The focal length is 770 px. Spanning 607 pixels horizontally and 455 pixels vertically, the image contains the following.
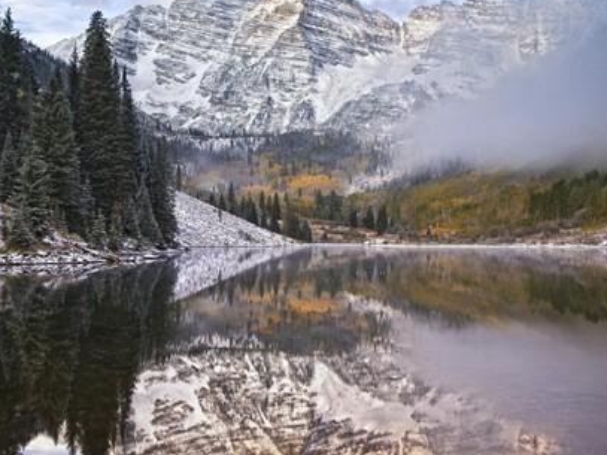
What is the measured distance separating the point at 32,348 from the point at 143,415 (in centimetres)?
881

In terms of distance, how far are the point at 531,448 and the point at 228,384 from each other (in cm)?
895

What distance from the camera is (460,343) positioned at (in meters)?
28.4

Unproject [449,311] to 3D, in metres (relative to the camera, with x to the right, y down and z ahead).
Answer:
(7.51, 4.30, 39.81)

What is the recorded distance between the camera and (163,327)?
31.3 meters

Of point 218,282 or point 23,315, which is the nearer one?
point 23,315

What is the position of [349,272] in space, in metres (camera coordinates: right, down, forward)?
(4.69, 4.55, 78.60)

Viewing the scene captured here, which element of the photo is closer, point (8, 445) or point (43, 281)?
point (8, 445)

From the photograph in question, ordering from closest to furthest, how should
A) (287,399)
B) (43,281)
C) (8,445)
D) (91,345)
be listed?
(8,445) → (287,399) → (91,345) → (43,281)

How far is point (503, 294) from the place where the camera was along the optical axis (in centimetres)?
4899

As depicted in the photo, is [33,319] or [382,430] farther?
[33,319]

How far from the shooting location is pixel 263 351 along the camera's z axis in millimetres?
26919

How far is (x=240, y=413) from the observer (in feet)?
57.8

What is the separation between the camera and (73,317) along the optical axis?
32007 mm

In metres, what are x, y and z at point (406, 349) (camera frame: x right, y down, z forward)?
(3.57, 4.25, 26.88)

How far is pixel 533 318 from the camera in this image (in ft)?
118

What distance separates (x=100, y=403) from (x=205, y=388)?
3555 millimetres

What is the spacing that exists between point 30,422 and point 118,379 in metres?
4.50

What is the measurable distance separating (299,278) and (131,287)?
21.0 metres

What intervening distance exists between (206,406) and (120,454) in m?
4.54

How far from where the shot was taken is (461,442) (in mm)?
15138

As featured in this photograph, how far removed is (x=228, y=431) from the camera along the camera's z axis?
633 inches

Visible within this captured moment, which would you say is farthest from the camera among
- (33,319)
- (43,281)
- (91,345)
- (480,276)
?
(480,276)
